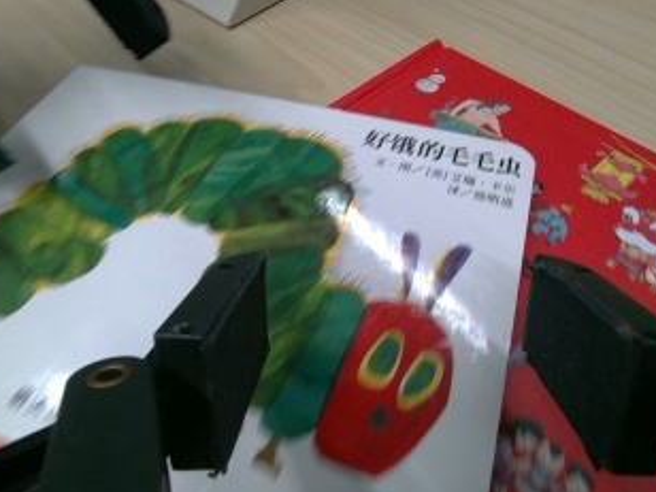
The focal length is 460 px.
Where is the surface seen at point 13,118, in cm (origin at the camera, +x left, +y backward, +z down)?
(14.3, -21.7, -5.8)

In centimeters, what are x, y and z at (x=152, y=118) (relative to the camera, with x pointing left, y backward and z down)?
(6.2, -16.7, -4.5)

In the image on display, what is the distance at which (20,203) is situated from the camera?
0.487ft

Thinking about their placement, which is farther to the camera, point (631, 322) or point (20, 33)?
point (20, 33)

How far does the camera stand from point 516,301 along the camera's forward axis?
12.6 cm

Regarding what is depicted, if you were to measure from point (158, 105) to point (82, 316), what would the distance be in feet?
0.276

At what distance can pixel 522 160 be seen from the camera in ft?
0.502

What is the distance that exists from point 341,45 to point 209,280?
0.184 meters

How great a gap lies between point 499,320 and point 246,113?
10.9 cm

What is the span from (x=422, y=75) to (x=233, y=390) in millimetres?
161

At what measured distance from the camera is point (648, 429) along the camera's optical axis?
0.063 metres

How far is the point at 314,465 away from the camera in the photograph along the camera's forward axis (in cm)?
10.5

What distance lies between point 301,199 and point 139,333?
0.058 m

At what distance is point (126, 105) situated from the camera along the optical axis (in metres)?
0.173

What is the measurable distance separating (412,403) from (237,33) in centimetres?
20.9

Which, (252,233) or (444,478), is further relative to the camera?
(252,233)

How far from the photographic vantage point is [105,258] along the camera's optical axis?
13.3 cm

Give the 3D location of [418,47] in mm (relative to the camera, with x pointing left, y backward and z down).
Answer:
(-44, -221, -95)

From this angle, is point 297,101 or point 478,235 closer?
point 478,235

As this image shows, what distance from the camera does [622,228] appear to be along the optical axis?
13.8 cm

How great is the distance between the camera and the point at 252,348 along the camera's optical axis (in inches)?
3.09

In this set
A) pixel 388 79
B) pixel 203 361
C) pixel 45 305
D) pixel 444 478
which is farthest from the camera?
pixel 388 79

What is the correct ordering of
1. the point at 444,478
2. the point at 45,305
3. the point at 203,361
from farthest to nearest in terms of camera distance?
the point at 45,305 > the point at 444,478 > the point at 203,361
